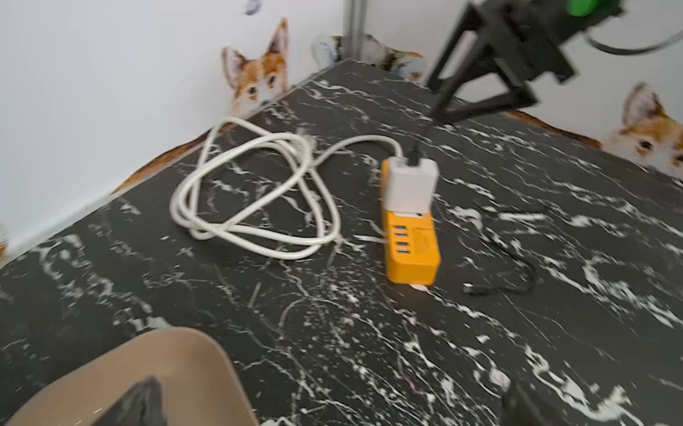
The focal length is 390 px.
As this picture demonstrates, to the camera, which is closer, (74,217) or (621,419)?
(621,419)

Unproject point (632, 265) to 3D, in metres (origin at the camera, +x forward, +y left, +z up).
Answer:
(0.452, -0.327, -0.054)

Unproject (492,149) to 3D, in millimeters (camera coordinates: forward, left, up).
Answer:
(586, -225, 91)

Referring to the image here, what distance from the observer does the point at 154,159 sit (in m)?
0.532

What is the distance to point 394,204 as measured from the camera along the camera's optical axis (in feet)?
1.422

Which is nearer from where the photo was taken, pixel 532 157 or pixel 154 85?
pixel 154 85

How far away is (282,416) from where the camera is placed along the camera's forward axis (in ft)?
1.055

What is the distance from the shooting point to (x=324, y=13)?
701mm

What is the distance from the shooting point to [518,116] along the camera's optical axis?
688 millimetres

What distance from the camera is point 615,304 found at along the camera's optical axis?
41.5 cm

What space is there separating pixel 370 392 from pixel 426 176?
0.201 metres

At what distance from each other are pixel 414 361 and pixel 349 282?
9.6 cm

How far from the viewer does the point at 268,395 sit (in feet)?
1.087

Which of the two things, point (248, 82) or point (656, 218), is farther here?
point (248, 82)

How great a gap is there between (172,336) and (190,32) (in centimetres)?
38.5

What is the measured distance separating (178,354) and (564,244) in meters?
0.422

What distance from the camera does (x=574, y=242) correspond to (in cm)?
47.0
